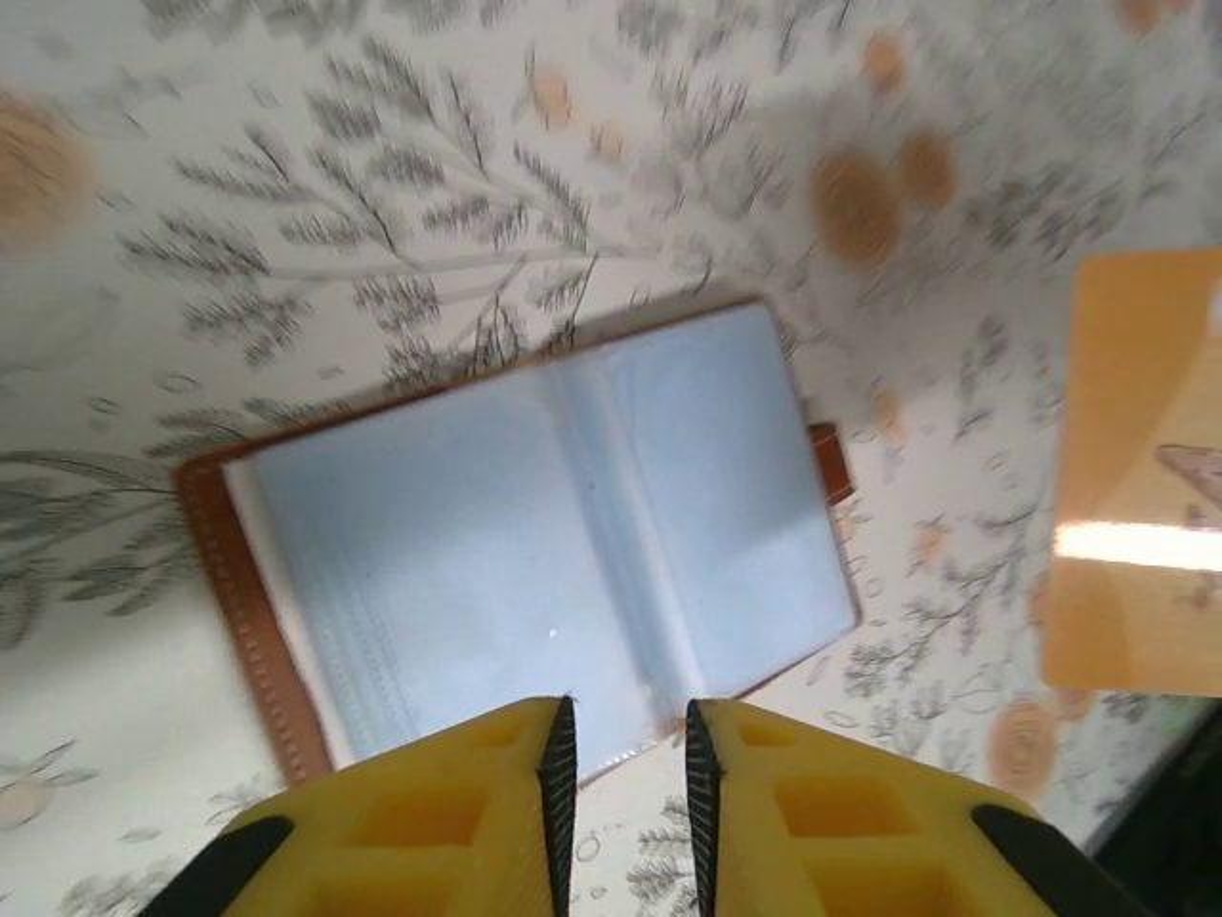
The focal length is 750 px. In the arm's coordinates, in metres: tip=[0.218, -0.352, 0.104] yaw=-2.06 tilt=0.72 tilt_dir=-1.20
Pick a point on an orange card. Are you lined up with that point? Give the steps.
Orange card: pixel (1146, 478)
Going straight down, the gripper lands at: (453, 645)
Error right in the picture ≈ 0.104 m
Error up in the picture ≈ 0.033 m
Picture right, in the arm's axes = (cos(yaw), sin(yaw)) = (cos(-2.06), sin(-2.06)) = (-0.470, -0.883)
Picture up, in the arm's axes = (-sin(yaw), cos(yaw)) = (0.883, -0.470)
Move = error right × picture right + error up × picture up = 0.104 × (-0.470, -0.883) + 0.033 × (0.883, -0.470) = (-0.020, -0.107) m
New position = tip + move = (0.218, -0.352) + (-0.020, -0.107) = (0.198, -0.459) m
Distance to move = √((-0.020)² + (-0.107)²) = 0.109 m
Lined up (within 0.02 m)? 0.109 ≥ 0.02, so no
